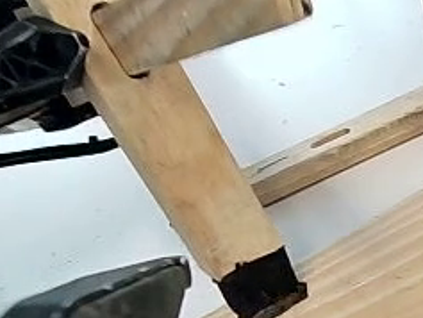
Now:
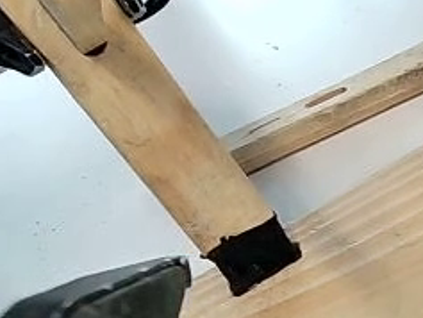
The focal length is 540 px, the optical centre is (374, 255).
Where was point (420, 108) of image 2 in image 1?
[420, 149]
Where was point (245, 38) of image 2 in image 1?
[252, 74]
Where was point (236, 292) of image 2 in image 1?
out of view
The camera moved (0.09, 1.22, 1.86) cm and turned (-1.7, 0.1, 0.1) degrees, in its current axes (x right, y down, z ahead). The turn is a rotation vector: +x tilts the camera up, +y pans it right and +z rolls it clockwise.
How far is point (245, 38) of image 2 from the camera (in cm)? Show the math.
Match in image 1: (252, 74)
Lens distortion: small
With the camera's turn undone = (252, 74) rotated by (1.7, -0.1, -0.1) degrees = (249, 56)
Disparity in y = 56 − 38 = 18 px
Pixels from centre = 56 − 255 = -199 px
Depth = (focal length × move down − pixels from centre × move ahead) ÷ disparity = (540 × 1.22 − (-199) × 1.86) ÷ 18 = (658.8 − (-370.14)) ÷ 18 = 1028.94 ÷ 18 = 57.2 cm
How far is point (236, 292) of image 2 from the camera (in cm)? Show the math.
Match in image 1: out of view, so can't triangulate
Estimated depth ≈ 25.2 cm
